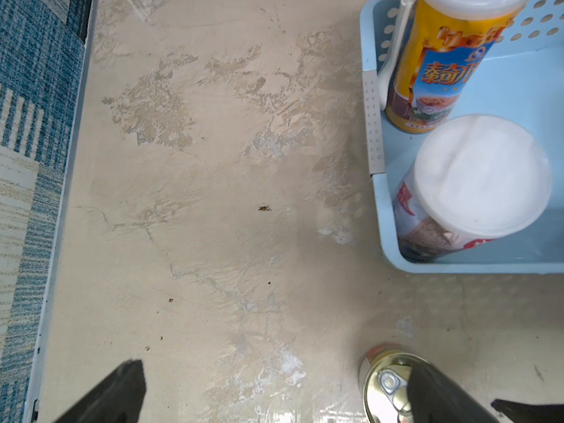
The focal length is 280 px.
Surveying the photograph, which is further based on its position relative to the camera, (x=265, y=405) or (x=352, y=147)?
(x=352, y=147)

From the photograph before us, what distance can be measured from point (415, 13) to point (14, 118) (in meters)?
0.424

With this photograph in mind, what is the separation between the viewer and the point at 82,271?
1.050 ft

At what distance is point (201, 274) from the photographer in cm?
29.3

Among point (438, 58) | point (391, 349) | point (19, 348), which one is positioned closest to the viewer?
point (438, 58)

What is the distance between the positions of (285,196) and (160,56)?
24.9 cm

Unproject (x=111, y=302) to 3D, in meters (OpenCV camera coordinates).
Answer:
(-0.185, 0.093, 0.305)

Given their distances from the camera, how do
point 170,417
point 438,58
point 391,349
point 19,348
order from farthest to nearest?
1. point 19,348
2. point 170,417
3. point 391,349
4. point 438,58

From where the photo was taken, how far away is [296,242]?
0.934 feet

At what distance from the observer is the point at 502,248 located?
248 millimetres

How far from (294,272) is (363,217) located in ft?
0.280

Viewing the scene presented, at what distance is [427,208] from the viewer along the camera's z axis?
0.514 feet

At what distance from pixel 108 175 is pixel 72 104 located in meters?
0.124

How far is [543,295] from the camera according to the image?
9.45 inches

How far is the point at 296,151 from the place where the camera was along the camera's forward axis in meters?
0.307

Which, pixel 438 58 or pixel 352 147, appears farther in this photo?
pixel 352 147

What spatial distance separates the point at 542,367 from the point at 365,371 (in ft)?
0.471

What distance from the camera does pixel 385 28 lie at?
0.246 m

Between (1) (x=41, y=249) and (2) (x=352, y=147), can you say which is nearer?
(2) (x=352, y=147)

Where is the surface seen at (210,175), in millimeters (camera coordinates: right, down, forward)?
(-80, -38, 317)

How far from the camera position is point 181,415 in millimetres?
265

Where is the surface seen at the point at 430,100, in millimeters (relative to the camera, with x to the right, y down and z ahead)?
(121, -85, 234)

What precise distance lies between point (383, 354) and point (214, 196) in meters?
0.216
